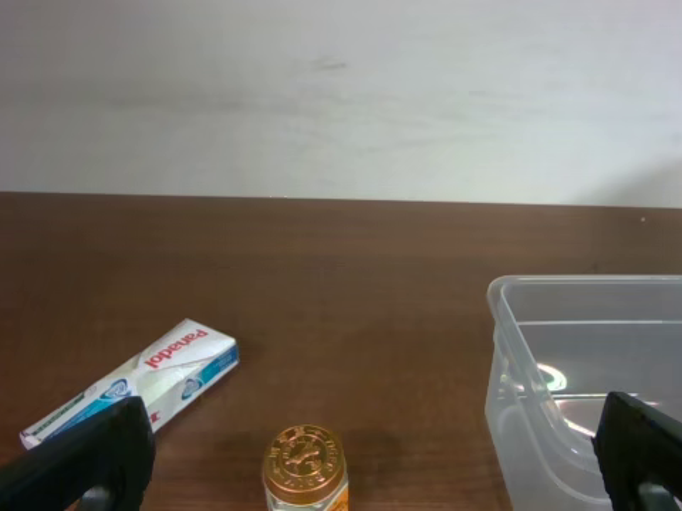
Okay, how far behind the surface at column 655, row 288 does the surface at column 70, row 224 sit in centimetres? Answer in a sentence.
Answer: That's about 30.0 cm.
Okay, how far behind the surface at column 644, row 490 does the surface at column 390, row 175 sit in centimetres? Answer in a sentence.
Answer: That's about 55.2 cm.
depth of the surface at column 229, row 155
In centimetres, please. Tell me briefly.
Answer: Estimated at 62.9 cm.
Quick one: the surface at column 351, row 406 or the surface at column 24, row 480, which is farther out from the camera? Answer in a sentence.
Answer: The surface at column 351, row 406 lies farther out.
